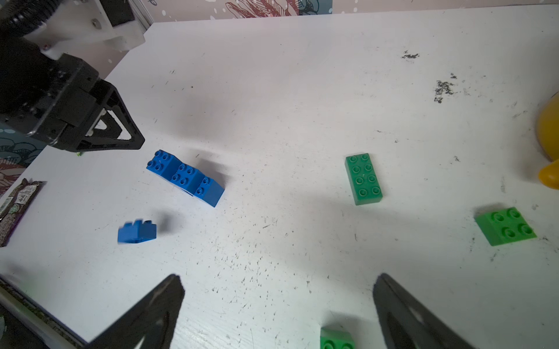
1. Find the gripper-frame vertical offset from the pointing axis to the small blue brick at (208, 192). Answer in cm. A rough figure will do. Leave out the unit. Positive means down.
7
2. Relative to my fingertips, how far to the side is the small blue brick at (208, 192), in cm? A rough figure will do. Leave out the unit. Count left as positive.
11
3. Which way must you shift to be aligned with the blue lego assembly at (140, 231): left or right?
left
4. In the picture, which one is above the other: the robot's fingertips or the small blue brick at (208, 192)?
the small blue brick at (208, 192)
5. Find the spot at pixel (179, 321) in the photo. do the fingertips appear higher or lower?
higher
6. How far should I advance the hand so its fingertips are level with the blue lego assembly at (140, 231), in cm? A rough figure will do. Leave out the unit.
14
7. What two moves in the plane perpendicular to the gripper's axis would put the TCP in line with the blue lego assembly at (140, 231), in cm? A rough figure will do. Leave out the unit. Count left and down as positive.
(19, 10)
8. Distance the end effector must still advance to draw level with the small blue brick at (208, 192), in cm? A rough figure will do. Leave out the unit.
19
